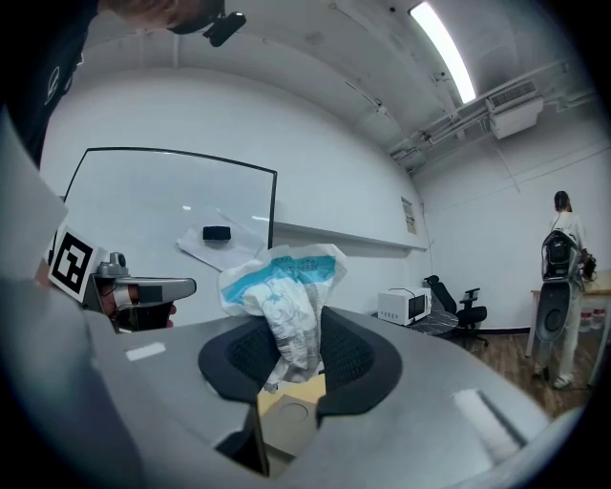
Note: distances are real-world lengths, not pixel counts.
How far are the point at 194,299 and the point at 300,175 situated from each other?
3.478 feet

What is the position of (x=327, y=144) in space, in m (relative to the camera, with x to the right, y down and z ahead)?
(0.243, -1.030, 1.371)

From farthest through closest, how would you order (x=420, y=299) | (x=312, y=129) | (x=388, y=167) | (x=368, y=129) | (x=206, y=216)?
(x=388, y=167) > (x=368, y=129) > (x=312, y=129) > (x=420, y=299) > (x=206, y=216)

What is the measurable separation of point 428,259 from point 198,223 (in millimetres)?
3359

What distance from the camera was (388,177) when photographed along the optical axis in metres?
1.927

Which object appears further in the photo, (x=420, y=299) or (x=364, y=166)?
(x=364, y=166)

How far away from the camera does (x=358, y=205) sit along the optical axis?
136.4 cm

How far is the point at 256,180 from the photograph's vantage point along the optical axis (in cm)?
70.7

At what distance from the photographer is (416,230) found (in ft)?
6.805

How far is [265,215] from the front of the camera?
69.5 cm

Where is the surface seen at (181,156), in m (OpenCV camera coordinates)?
(-0.619, -0.424, 0.528)

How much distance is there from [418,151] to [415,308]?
274.8cm

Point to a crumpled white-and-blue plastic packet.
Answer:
(282, 286)

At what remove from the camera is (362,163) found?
5.336 ft

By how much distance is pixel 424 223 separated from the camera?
2.352m

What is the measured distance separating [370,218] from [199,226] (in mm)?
1456

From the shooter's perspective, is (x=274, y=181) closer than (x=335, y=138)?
Yes

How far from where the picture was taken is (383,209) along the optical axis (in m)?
1.607
